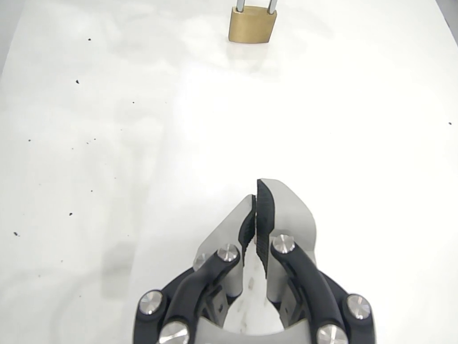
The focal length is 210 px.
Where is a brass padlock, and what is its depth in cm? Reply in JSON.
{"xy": [251, 23], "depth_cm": 20.6}
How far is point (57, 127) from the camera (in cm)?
16.8
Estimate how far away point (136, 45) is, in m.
0.201
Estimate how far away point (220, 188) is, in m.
0.178
